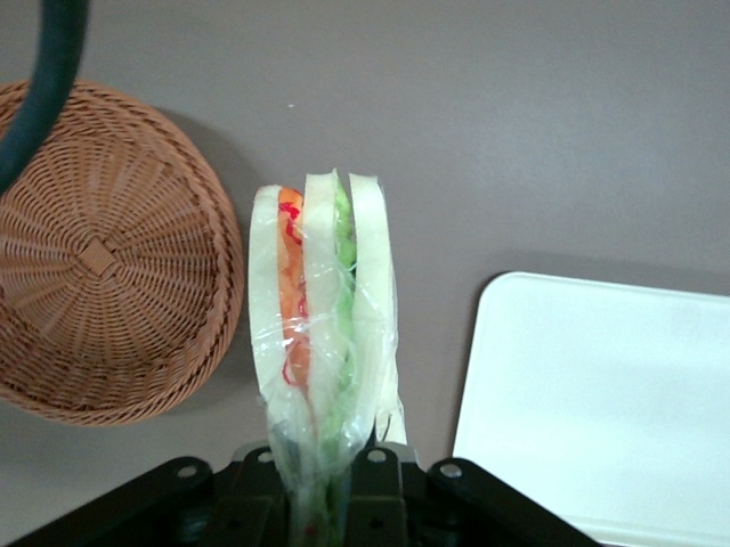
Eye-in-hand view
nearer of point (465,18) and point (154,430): Point (465,18).
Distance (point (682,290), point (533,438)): 196 millimetres.
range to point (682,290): 402 millimetres.
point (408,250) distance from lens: 407 millimetres.
